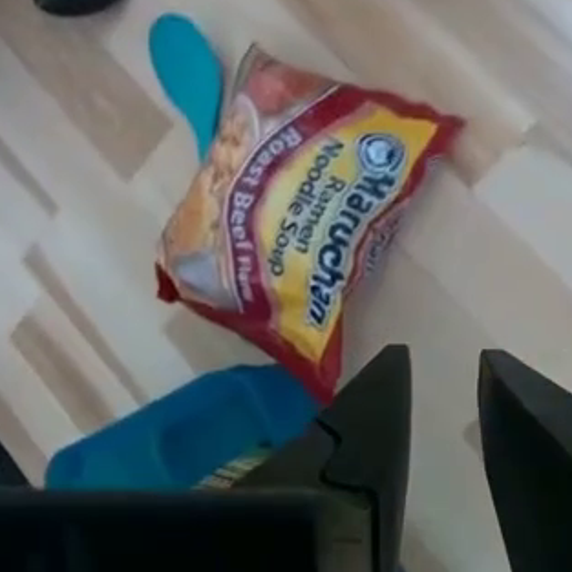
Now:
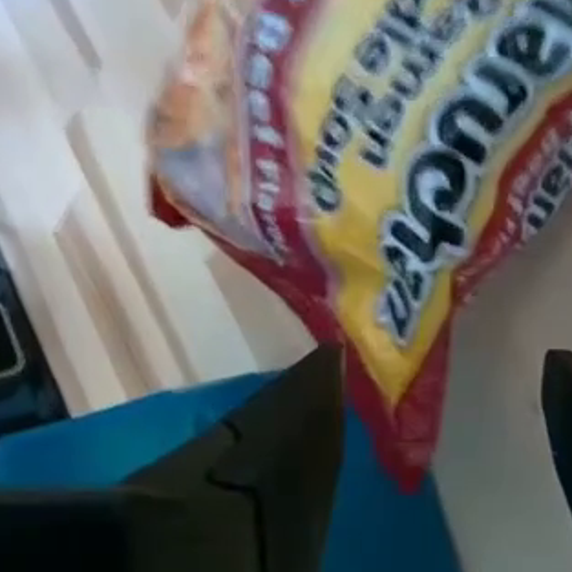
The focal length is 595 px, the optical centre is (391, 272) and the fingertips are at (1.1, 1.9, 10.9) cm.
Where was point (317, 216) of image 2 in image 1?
[272, 279]
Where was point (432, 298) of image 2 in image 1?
[335, 303]
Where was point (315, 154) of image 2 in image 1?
[271, 251]
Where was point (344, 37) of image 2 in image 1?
[281, 202]
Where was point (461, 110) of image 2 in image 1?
[336, 228]
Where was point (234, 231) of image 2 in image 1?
[219, 295]
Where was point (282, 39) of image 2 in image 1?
[248, 203]
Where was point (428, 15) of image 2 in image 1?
[317, 192]
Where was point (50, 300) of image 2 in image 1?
[3, 389]
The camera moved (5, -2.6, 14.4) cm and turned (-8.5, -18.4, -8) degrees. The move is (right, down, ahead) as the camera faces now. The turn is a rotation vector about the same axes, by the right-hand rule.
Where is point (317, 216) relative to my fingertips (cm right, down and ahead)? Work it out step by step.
Match in image 1: (272, 279)
Lens distortion: small
With the camera's turn undone = (272, 279) rotated by (8.5, 18.4, 8) degrees = (471, 187)
Parallax in x = 471 − 317 = 154 px
Pixels from centre = 471 − 391 = 80 px
Depth = (focal length × move right − pixels from centre × move ahead) / parallax = (595 × 5 − 80 × 14.4) / 154 = (2975 − 1152) / 154 = 1823 / 154 = 11.8 cm
Right of the camera = (x − centre x) × depth / focal length = (317 − 391) × 11.8 / 595 = -1.5 cm
Down from the camera = (y − centre y) × depth / focal length = (216 − 272) × 11.8 / 595 = -1.1 cm
From the fingertips = (right, down, depth) − fingertips = (-1.5, -1.1, 11.8) − (1.1, 1.9, 10.9) = (-2.6, -3.0, 0.9) cm
Between the fingers? no
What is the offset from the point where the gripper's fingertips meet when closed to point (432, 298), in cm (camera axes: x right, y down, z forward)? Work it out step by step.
Match in image 1: (335, 303)
Lens distortion: small
With the camera's turn undone = (335, 303) rotated by (8.5, 18.4, 8) degrees = (531, 219)
Parallax in x = 531 − 432 = 99 px
Pixels from centre = 531 − 391 = 140 px
Depth = (focal length × move right − pixels from centre × move ahead) / parallax = (595 × 5 − 140 × 14.4) / 99 = (2975 − 2016) / 99 = 959 / 99 = 9.7 cm
Right of the camera = (x − centre x) × depth / focal length = (432 − 391) × 9.7 / 595 = 0.7 cm
Down from the camera = (y − centre y) × depth / focal length = (298 − 272) × 9.7 / 595 = 0.4 cm
From the fingertips = (right, down, depth) − fingertips = (0.7, 0.4, 9.7) − (1.1, 1.9, 10.9) = (-0.4, -1.5, -1.2) cm
Between the fingers? maybe
